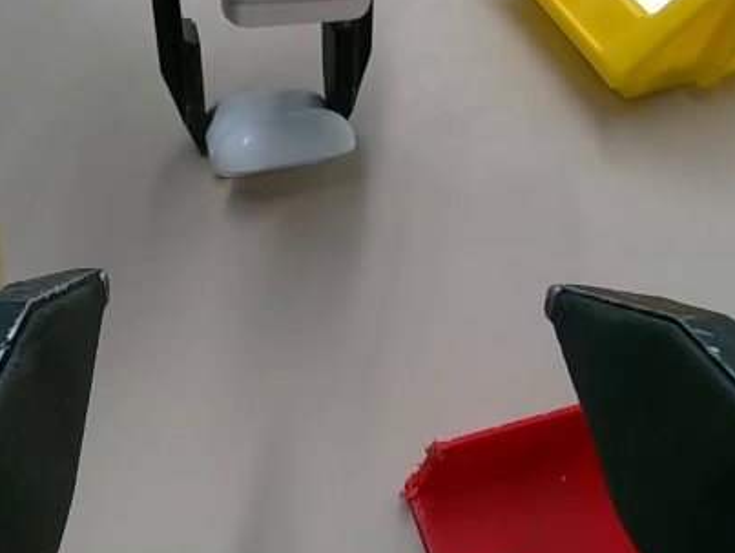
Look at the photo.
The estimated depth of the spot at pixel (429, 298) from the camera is 10 inches.
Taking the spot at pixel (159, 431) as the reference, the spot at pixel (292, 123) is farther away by 2 inches.
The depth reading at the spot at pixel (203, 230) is 10 inches.
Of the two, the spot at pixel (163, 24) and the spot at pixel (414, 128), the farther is the spot at pixel (414, 128).
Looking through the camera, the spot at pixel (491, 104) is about 12 inches away.
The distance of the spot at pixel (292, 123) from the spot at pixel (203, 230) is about 2 inches.
